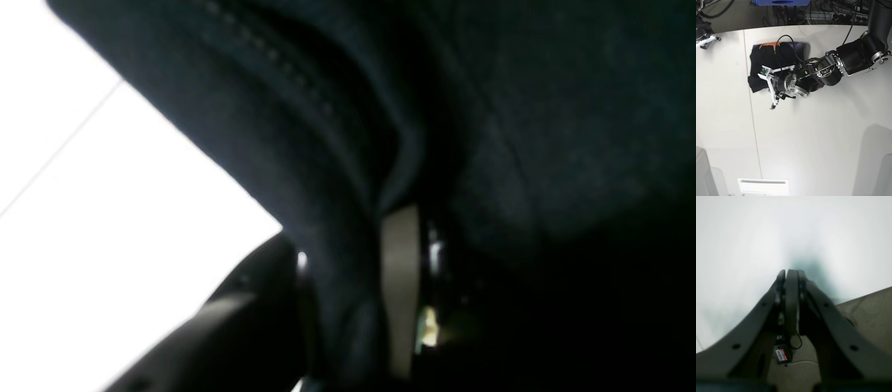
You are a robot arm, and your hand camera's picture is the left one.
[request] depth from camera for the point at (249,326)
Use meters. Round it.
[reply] About 0.07 meters.
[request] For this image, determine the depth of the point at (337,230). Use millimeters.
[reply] About 89 millimeters from the camera.
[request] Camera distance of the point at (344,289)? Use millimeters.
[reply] The point at (344,289) sits about 89 millimeters away.
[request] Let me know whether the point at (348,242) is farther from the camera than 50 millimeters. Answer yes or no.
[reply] yes
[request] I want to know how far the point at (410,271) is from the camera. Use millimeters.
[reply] About 89 millimeters from the camera.
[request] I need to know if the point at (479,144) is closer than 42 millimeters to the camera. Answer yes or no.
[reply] no
